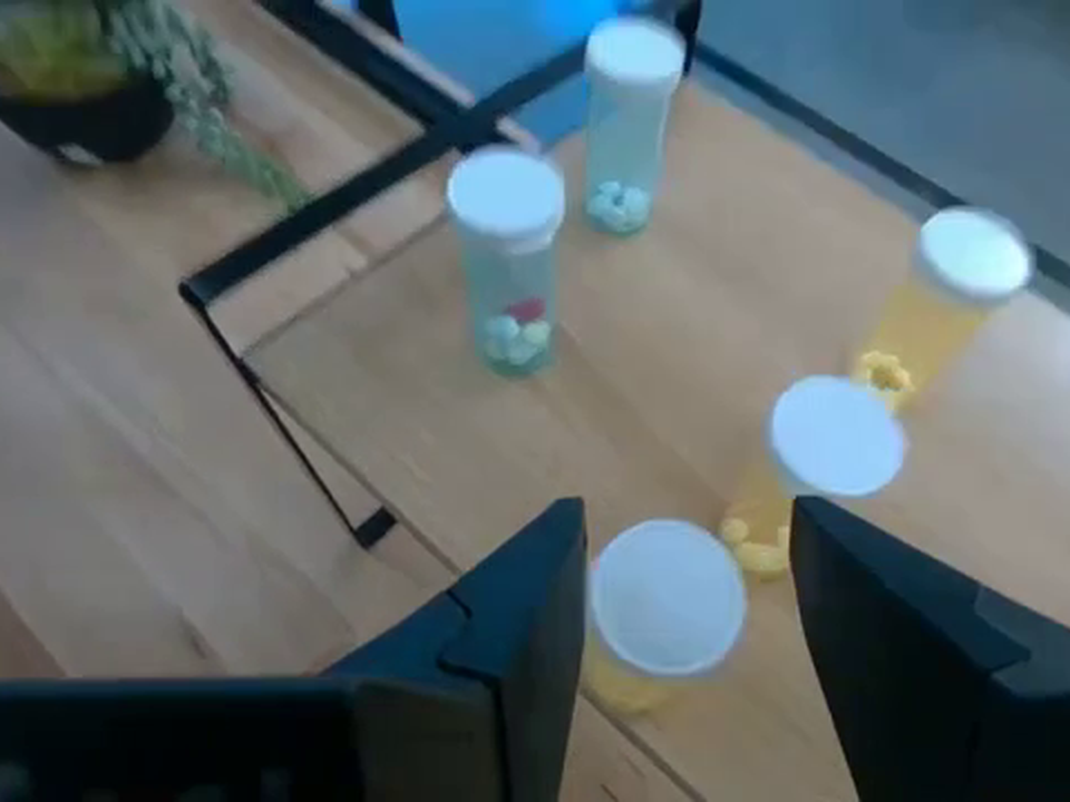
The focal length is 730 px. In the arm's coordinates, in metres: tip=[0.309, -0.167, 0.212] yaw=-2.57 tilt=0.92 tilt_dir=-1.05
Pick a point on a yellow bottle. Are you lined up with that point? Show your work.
Yellow bottle: pixel (667, 602)
Spot straight below the gripper: (686, 564)
Gap right in the picture ≈ -0.004 m
Gap up in the picture ≈ -0.006 m
Picture right, in the arm's axes = (cos(yaw), sin(yaw)) = (cos(-2.57), sin(-2.57)) = (-0.841, -0.541)
Picture up, in the arm's axes = (-sin(yaw), cos(yaw)) = (0.541, -0.841)
Move = gap right × picture right + gap up × picture up = -0.004 × (-0.841, -0.541) + (-0.006) × (0.541, -0.841) = (0.000, 0.007) m
Goal = tip + move = (0.309, -0.167) + (0.000, 0.007) = (0.309, -0.160) m
Distance to move = √(0.000² + 0.007²) = 0.007 m
Lined up (within 0.02 m)? 0.007 < 0.02, so yes
